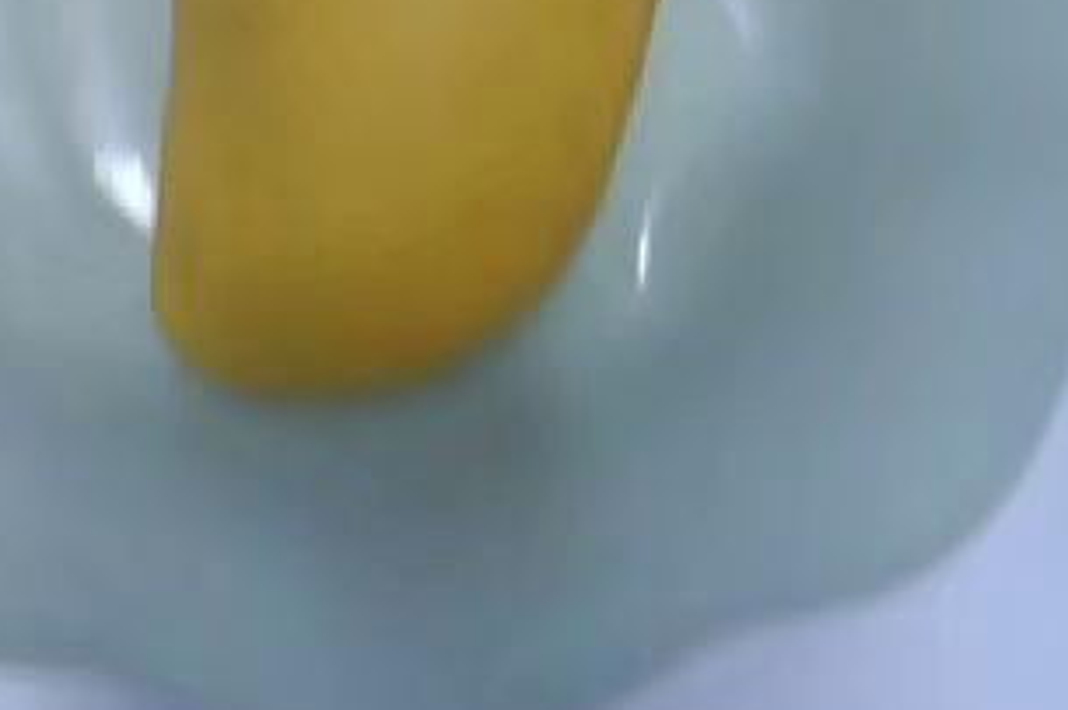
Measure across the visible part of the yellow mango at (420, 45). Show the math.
Real size: about 5.7 cm
Edge pixels: (171, 34), (651, 56)
Size in the image = sqrt((651 - 171)^2 + (56 - 34)^2) = 481 px
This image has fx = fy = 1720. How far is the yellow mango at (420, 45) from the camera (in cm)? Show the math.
Depth = focal length * real size / size in the image = 1720 * 5.7 / 481 = 20.4 cm
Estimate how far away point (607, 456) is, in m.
0.255
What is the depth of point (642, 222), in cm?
25.0
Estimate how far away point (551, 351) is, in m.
0.252
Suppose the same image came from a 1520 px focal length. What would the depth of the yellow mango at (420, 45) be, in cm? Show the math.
Depth = focal length * real size / size in the image = 1520 * 5.7 / 481 = 18.0 cm
